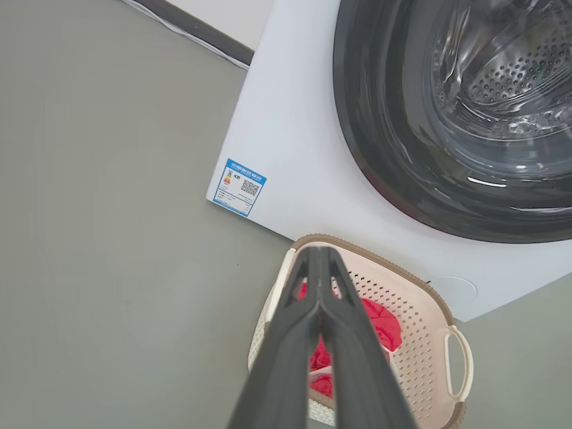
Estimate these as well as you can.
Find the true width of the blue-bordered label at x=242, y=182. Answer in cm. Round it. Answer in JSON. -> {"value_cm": 7}
